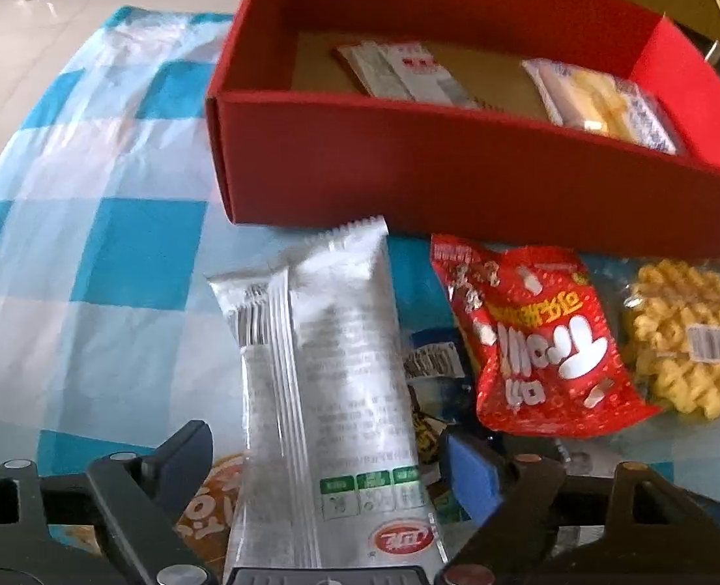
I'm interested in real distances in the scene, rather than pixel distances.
the spot at pixel column 460, row 262 to the spot at pixel column 138, row 475 straight line	5.9 inches.
direct distance the spot at pixel column 121, row 421–the spot at pixel column 72, row 276	2.8 inches.
depth to the spot at pixel column 442, row 179	7.1 inches.
